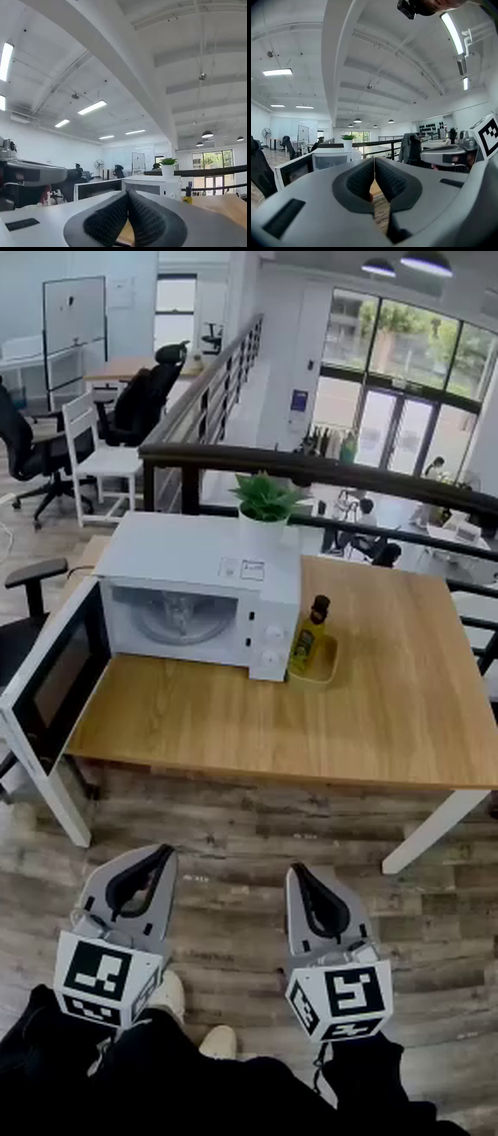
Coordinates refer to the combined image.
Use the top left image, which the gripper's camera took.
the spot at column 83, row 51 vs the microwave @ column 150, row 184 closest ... the microwave @ column 150, row 184
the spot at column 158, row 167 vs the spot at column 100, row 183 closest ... the spot at column 100, row 183
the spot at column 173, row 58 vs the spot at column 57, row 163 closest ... the spot at column 173, row 58
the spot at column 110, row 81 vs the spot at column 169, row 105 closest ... the spot at column 110, row 81
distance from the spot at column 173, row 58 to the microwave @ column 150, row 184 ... 3.10 m
